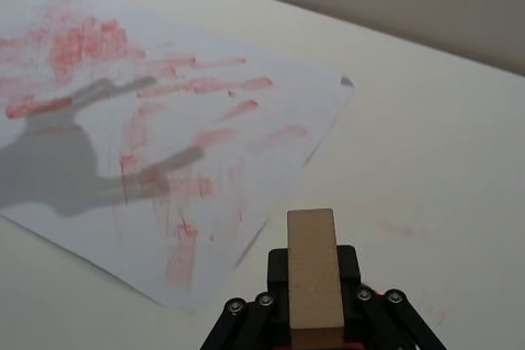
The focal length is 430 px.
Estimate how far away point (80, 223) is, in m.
0.237
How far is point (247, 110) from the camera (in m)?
0.305
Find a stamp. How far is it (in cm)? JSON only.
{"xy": [311, 241], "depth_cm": 16.0}
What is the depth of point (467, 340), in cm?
20.4
